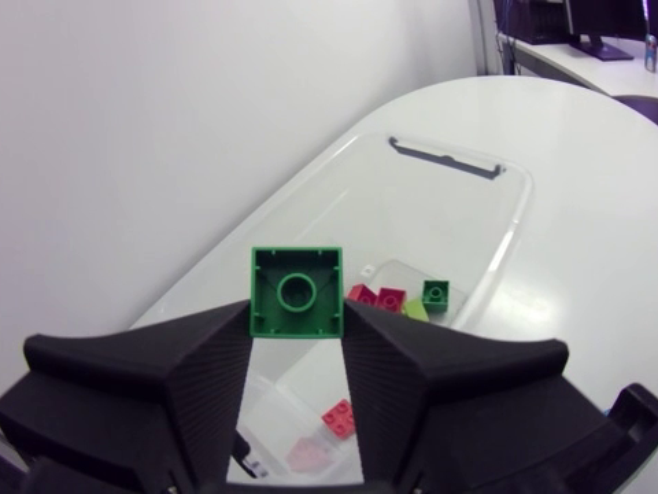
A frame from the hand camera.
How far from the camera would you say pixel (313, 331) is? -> 10.4cm
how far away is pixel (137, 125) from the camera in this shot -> 35.8cm
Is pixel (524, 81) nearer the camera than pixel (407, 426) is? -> no
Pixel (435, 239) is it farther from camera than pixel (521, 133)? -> no
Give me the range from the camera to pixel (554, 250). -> 34.3cm
